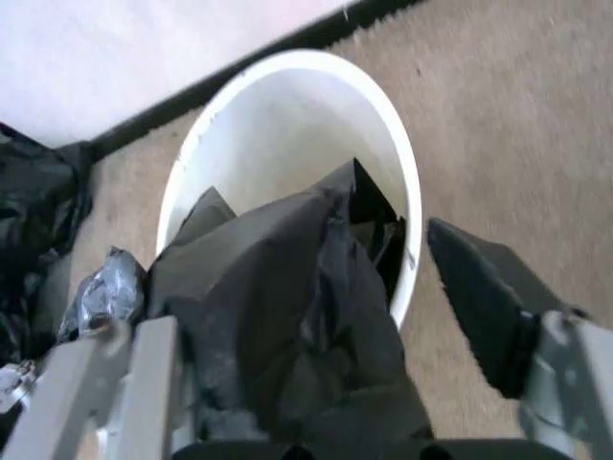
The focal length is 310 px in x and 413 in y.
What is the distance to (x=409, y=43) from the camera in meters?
0.554

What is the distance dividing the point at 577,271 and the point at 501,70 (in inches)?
9.74

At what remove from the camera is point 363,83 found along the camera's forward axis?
26.3 cm

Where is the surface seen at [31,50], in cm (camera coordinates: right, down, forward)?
(-50.3, -25.4, 57.6)

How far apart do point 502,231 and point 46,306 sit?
988mm

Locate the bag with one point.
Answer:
[278, 307]

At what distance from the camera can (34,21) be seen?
53.4 centimetres

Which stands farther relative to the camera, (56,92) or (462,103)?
(56,92)

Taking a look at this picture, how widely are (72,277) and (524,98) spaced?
3.268ft

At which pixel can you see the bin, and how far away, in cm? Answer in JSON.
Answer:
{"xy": [287, 115], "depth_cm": 36.2}

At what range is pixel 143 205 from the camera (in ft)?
2.428

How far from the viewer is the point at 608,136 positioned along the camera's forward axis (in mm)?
409

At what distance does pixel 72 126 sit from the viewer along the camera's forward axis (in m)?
0.747

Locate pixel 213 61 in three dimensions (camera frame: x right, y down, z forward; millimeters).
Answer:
(-183, -264, 641)

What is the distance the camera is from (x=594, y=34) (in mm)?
440

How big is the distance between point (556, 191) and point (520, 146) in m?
0.067

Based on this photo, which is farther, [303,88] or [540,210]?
[540,210]

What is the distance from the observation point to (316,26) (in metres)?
0.592

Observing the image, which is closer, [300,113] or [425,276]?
[300,113]
